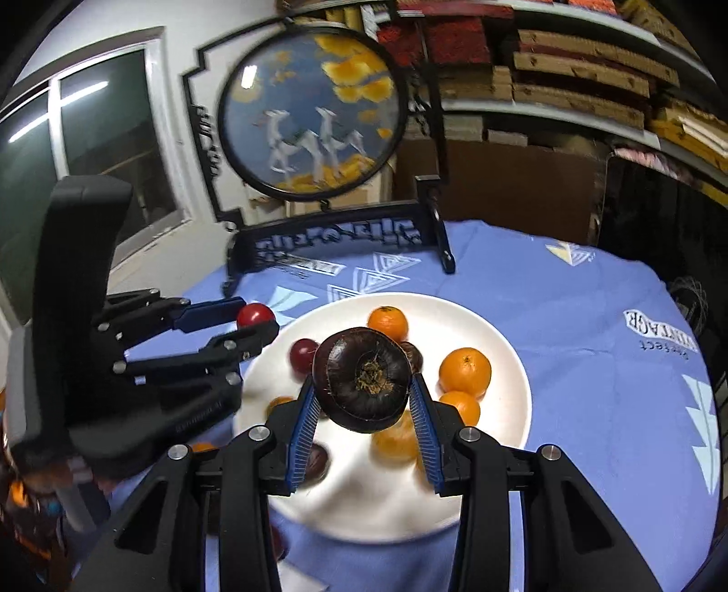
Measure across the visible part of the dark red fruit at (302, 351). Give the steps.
True size ≈ 3.4 cm
Endpoints: (297, 372), (306, 338)
Size in pixels = √((306 − 297)² + (372 − 338)²) = 35 px
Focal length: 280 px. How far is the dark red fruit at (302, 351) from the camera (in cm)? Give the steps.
Depth = focal length × true size ÷ size in pixels = 280 × 3.4 ÷ 35 = 27.2 cm
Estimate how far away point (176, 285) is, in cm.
113.4
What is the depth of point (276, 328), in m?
0.18
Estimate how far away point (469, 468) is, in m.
0.07
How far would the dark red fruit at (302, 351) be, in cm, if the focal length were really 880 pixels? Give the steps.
Depth = focal length × true size ÷ size in pixels = 880 × 3.4 ÷ 35 = 85.5 cm
